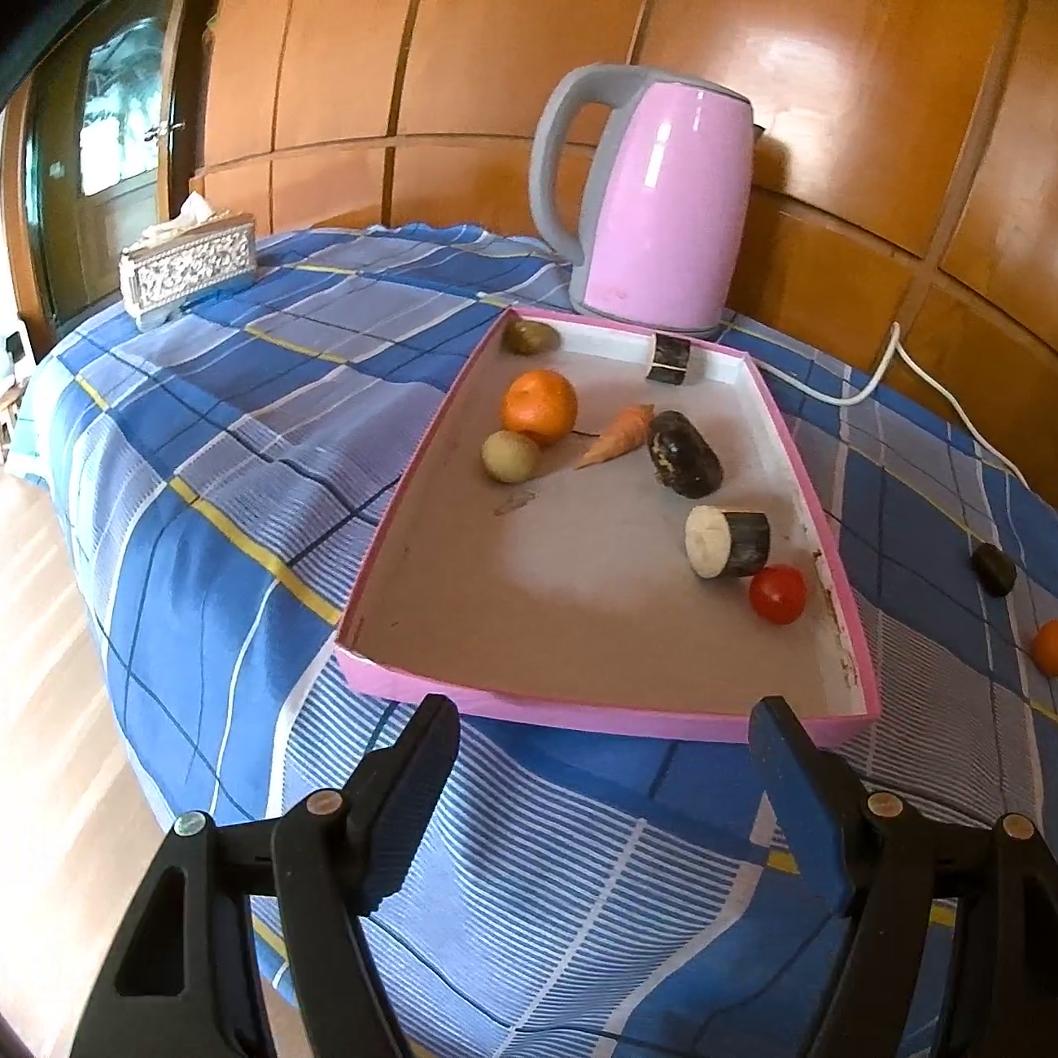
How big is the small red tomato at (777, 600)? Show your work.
Actual size: about 2.5 cm
Endpoints: (777, 565), (777, 623)
Apparent size = 623 - 565 = 58 px
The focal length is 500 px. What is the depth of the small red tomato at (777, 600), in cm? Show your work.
Depth = focal length * actual size / apparent size = 500 * 2.5 / 58 = 21.6 cm
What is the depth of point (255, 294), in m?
0.398
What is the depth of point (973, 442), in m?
0.432
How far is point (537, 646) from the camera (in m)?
0.184
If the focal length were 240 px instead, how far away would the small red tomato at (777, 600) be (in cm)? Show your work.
Depth = focal length * actual size / apparent size = 240 * 2.5 / 58 = 10.3 cm
